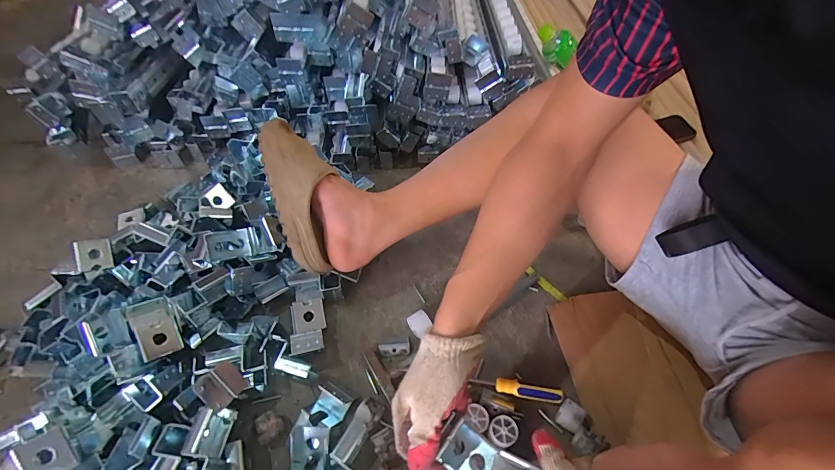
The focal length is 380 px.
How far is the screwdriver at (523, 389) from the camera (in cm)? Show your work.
Edges: (471, 379), (565, 399)
Physical size parallel to the image plane: about 12.9 cm
Size in pixels = sqrt((565 - 471)^2 + (399 - 379)^2) = 96 px
Distance = focal length * physical size / size in pixels = 380 * 12.9 / 96 = 51.1 cm
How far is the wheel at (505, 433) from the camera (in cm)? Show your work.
Edges: (503, 414), (503, 448)
Physical size parallel to the image plane: about 4.4 cm
Size in pixels = 448 - 414 = 34 px
Distance = focal length * physical size / size in pixels = 380 * 4.4 / 34 = 49.2 cm
